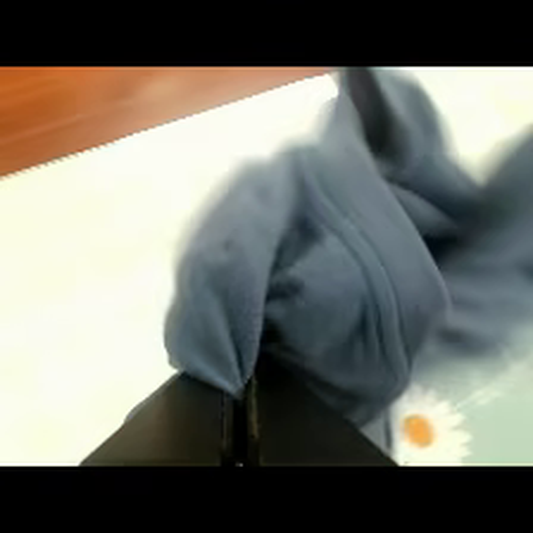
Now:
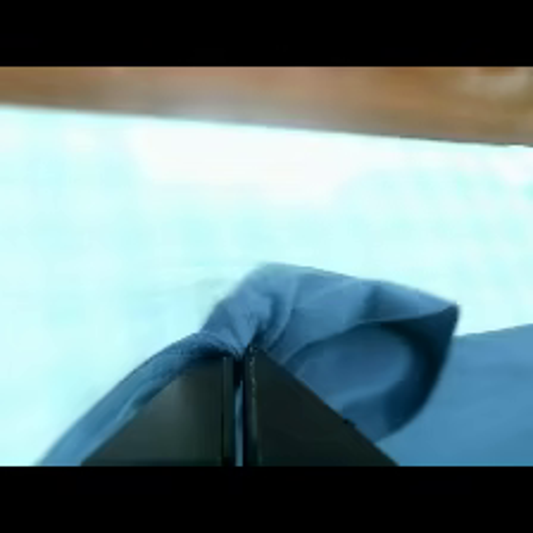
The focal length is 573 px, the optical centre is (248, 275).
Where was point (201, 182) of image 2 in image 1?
[171, 183]
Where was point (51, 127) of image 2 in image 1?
[27, 184]
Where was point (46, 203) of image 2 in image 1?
[45, 253]
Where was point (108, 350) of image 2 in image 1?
[135, 361]
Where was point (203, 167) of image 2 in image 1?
[169, 169]
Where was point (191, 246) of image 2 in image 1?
[179, 245]
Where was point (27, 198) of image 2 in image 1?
[28, 255]
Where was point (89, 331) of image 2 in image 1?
[114, 351]
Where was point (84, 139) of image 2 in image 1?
[58, 184]
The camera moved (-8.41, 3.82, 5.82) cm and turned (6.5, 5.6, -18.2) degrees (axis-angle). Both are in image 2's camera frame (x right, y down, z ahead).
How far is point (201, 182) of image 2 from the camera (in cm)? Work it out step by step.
Match in image 1: (171, 183)
Lens distortion: small
Without the rotation = (171, 183) rotated by (-6.5, -5.6, 18.2) degrees = (138, 219)
Shift in x = 138 - 201 = -63 px
Pixels from centre = 138 - 248 = -110 px
Depth = (focal length * move right - pixels from centre * move ahead) / shift = (573 * (-8.41) - (-110) * 5.82) / (-63) = (-4818.93 - (-640.2)) / (-63) = -4178.73 / (-63) = 66.3 cm
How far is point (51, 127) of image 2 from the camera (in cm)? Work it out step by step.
Match in image 1: (27, 184)
Lens distortion: small
Without the rotation = (27, 184) rotated by (-6.5, -5.6, 18.2) degrees = (-3, 172)
Shift in x = -3 - 51 = -54 px
Pixels from centre = -3 - 248 = -251 px
Depth = (focal length * move right - pixels from centre * move ahead) / shift = (573 * (-8.41) - (-251) * 5.82) / (-54) = (-4818.93 - (-1460.82)) / (-54) = -3358.11 / (-54) = 62.2 cm
